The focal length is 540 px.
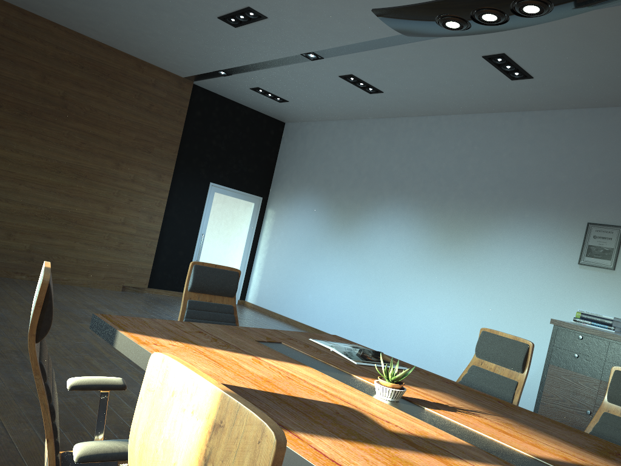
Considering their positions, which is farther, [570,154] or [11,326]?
[570,154]

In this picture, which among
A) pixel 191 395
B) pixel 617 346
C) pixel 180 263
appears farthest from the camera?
pixel 180 263

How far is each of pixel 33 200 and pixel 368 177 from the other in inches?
201

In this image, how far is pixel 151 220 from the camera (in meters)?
9.06

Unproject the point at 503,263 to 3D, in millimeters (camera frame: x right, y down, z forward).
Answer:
(2430, 73, 6780)

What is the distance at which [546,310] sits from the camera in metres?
6.28

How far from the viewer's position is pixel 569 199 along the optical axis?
248 inches

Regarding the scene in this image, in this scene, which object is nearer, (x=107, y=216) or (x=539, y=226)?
(x=539, y=226)

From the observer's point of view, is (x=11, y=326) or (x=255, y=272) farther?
(x=255, y=272)

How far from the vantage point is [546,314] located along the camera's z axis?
628 cm

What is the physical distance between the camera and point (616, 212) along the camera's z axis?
5.89 m

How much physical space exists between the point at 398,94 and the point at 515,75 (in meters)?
1.83

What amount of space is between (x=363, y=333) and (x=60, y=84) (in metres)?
5.81

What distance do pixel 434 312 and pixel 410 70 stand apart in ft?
10.5

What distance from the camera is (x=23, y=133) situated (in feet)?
25.0

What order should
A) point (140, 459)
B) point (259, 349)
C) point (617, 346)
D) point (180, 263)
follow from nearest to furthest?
point (140, 459) → point (259, 349) → point (617, 346) → point (180, 263)

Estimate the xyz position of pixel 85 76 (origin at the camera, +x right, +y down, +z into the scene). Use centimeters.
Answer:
(-336, -271, 803)

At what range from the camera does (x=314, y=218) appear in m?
9.55

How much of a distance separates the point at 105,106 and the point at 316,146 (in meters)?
3.62

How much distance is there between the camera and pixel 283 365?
8.40 feet

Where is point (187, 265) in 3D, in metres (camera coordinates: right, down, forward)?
(-2.23, 0.14, 9.75)

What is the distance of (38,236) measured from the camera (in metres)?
7.96

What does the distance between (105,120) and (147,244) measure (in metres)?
2.08
